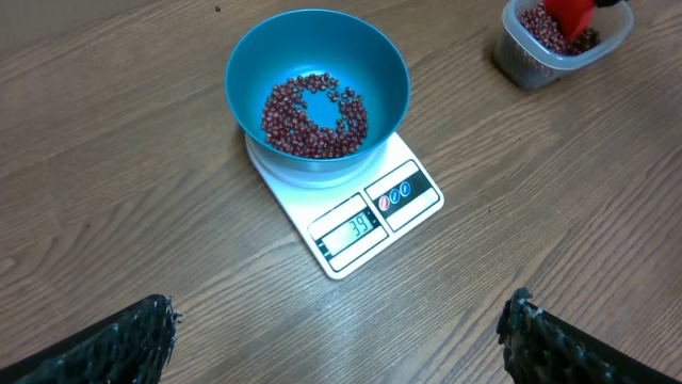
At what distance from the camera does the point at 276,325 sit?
0.33 metres

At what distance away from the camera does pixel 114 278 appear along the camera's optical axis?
0.33 m

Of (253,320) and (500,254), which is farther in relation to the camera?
(500,254)

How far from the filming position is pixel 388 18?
48.5 cm

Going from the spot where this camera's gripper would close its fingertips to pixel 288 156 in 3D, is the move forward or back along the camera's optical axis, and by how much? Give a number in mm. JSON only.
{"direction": "forward", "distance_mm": 189}

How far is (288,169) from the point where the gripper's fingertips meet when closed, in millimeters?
244

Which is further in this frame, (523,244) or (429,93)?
(429,93)

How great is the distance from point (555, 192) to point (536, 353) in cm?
39.1

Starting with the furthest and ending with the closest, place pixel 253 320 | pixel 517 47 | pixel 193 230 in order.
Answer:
pixel 517 47 > pixel 193 230 > pixel 253 320

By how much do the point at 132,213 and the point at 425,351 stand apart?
0.33 m

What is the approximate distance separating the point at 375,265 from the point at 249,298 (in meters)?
0.13

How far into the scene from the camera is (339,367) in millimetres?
321

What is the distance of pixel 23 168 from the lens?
0.36 m

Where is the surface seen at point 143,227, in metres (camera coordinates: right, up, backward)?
(-0.203, -0.036, -0.350)

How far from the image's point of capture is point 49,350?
6.4 cm

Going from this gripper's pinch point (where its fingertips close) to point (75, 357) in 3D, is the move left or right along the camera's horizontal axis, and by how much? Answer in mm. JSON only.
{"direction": "left", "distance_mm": 48}

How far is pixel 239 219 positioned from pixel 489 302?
27.4 cm

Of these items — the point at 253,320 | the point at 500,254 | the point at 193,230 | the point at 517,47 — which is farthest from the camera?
the point at 517,47

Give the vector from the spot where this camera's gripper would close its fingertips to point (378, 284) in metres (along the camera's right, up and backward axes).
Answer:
(0.037, -0.059, -0.257)

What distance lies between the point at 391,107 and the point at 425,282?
0.594ft

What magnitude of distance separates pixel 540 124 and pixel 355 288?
0.32 meters

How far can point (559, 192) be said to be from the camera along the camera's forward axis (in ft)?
1.35

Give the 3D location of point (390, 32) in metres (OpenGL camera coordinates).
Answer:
(0.066, 0.221, -0.477)

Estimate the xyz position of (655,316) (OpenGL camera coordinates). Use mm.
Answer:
(337, -133, -370)

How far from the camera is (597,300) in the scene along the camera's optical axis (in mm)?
369

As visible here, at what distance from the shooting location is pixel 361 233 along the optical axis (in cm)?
35.2

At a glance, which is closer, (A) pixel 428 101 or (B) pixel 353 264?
(B) pixel 353 264
